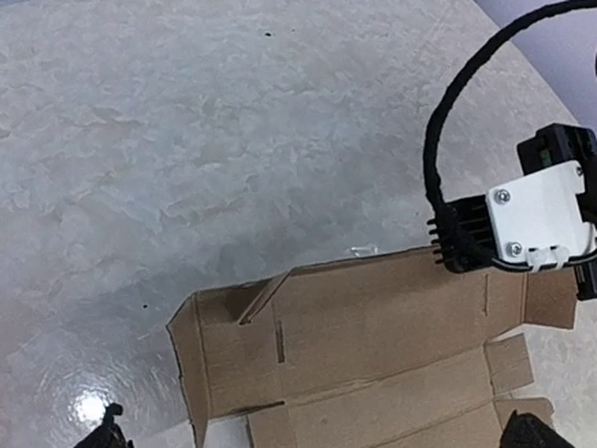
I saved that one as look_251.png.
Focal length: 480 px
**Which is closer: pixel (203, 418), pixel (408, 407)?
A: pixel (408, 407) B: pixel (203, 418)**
B

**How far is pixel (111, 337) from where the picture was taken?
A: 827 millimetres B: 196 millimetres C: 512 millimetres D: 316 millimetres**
D

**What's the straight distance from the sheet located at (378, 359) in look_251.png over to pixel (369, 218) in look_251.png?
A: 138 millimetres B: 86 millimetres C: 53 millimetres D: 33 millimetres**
A

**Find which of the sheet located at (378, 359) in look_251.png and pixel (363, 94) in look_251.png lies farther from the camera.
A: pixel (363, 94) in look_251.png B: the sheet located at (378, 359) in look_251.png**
A

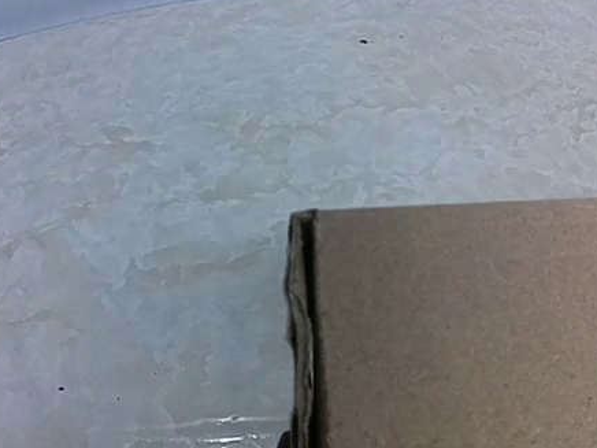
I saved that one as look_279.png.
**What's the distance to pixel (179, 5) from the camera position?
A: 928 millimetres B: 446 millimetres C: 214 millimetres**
B

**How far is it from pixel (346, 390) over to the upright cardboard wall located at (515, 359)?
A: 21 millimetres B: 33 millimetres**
A

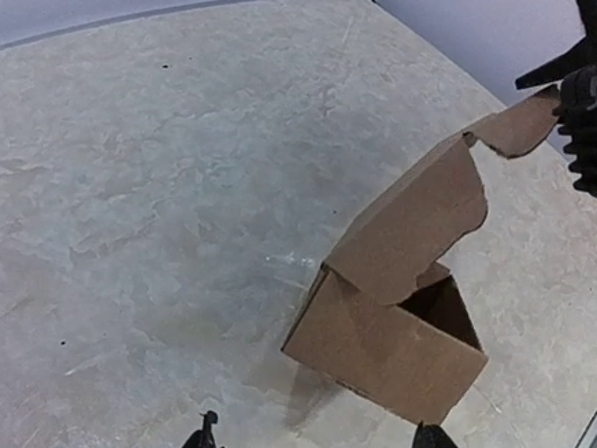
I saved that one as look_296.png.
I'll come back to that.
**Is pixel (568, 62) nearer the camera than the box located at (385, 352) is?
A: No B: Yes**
B

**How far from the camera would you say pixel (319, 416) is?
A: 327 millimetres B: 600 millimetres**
A

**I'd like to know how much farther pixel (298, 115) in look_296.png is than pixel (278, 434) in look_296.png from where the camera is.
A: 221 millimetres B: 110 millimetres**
A

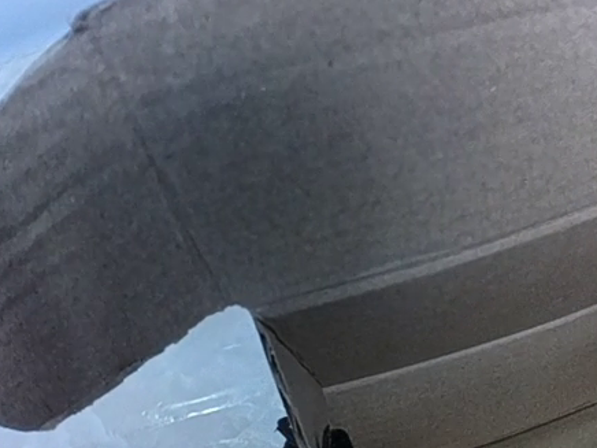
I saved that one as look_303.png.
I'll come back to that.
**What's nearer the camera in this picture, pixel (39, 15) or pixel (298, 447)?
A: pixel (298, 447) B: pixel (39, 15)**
A

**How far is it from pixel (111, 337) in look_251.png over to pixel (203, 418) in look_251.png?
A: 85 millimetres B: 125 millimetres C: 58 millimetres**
A

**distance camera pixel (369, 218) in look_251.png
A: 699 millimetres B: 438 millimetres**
B

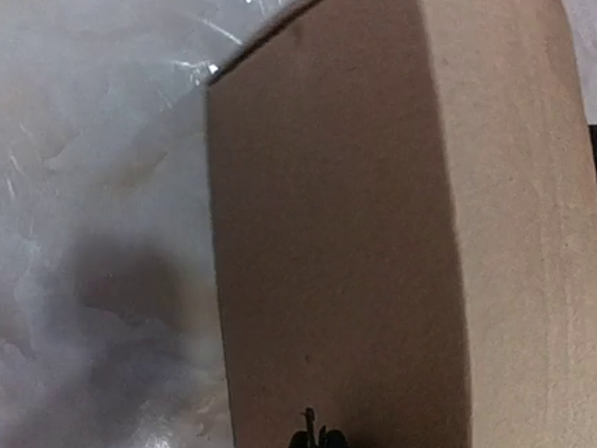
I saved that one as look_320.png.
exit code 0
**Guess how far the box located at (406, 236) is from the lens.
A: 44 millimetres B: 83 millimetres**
B

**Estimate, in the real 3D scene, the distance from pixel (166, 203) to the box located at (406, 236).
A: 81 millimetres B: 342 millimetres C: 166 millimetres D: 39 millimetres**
A

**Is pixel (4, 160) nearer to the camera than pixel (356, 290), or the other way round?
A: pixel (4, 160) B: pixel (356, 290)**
B

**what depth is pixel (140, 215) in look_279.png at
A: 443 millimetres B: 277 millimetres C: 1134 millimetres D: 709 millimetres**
B

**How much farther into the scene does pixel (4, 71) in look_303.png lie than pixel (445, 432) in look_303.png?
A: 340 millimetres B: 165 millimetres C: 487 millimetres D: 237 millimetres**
D

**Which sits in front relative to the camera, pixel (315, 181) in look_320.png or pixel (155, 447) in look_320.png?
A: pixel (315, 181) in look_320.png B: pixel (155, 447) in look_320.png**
A

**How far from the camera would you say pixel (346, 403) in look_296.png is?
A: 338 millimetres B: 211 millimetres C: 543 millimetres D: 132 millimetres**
A

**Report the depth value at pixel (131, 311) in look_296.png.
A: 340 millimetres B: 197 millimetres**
A

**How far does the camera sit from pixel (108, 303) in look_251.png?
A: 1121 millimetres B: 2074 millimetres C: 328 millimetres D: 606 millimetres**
C

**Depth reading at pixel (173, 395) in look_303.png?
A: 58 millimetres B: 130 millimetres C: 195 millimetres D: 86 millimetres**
C

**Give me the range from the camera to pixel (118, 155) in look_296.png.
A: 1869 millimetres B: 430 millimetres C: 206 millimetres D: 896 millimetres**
B

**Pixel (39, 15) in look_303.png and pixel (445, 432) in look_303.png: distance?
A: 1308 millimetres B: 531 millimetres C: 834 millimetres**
B

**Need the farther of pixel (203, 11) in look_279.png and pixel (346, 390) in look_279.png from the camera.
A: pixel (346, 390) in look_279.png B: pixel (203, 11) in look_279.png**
B

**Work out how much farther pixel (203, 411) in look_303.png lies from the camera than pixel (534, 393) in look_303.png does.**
28 millimetres.

